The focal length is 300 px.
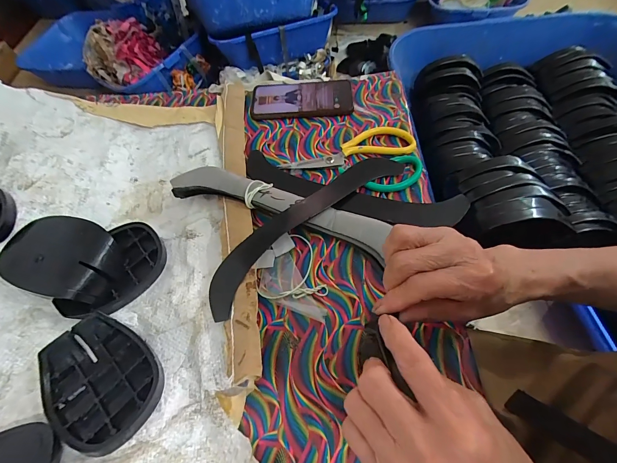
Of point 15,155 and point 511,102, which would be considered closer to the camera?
point 15,155

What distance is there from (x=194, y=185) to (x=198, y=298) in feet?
0.46

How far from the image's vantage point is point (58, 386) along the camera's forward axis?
280 mm

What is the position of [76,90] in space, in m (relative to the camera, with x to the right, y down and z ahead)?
(-1.484, -0.900, 1.909)

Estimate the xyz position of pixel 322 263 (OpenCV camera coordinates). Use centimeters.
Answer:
(1.6, 3.7, 34.8)

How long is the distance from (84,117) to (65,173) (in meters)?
0.13

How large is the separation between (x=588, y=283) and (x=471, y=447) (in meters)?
0.22

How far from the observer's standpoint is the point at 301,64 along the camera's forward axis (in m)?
1.47

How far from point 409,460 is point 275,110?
45.7 centimetres

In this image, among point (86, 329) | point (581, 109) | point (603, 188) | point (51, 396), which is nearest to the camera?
point (51, 396)

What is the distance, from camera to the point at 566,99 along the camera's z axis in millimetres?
640

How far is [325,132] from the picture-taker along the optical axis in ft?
1.50

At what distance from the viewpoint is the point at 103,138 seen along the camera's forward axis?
459 mm

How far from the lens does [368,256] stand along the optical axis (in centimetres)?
34.6

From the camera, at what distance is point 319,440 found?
265mm

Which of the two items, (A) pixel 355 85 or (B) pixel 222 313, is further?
(A) pixel 355 85

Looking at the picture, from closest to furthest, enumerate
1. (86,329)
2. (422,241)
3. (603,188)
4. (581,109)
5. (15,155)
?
(422,241)
(86,329)
(15,155)
(603,188)
(581,109)

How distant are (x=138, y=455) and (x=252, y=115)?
44.3 cm

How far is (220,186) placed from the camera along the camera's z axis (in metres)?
0.38

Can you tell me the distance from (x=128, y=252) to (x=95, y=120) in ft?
0.87

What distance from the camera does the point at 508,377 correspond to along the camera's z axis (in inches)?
13.69

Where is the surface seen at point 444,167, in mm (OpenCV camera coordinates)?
(259, -121, 567)

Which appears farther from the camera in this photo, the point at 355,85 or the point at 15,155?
the point at 355,85
